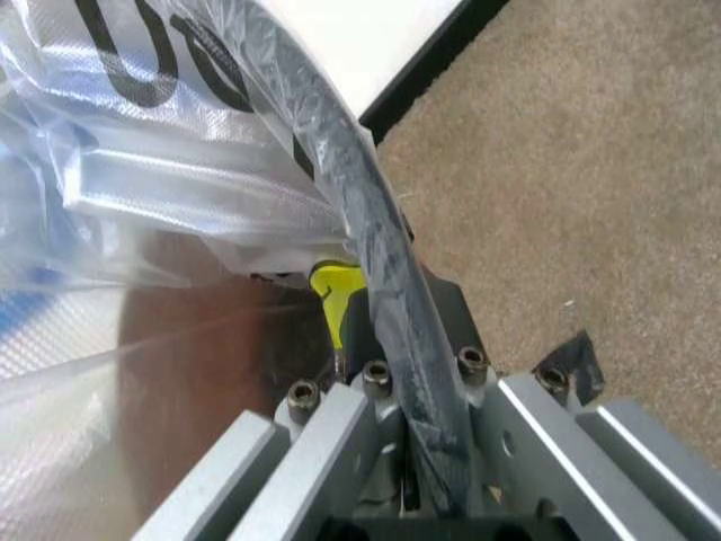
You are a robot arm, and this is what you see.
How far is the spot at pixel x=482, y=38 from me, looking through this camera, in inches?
The depth is 19.4 in.

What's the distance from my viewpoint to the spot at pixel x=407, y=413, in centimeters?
Depth: 8.8 cm.

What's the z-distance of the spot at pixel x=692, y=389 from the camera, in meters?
I'd say 0.306 m.

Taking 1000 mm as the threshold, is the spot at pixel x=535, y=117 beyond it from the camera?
no

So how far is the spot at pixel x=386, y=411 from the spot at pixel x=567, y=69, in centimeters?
Around 46.6 cm, point to point.

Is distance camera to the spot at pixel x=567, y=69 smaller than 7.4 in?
no

